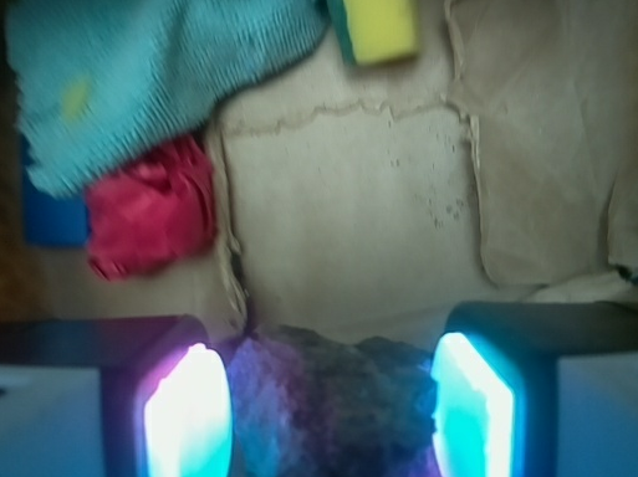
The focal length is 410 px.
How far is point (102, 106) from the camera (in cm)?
12.8
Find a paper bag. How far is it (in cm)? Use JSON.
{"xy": [549, 144], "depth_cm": 16.5}
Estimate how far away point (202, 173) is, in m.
0.155
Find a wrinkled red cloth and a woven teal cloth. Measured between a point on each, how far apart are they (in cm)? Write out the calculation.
Wrinkled red cloth: pixel (152, 206), depth ≈ 13.4 cm
Woven teal cloth: pixel (157, 34), depth ≈ 12.9 cm
Gap across the image ≈ 5.5 cm
Depth gap = 13.4 − 12.9 = 0.5 cm
Straight-line distance = √(gap across the image² + depth gap²) = √(5.5² + 0.5²) = 5.5 cm
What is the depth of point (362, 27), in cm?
14.2
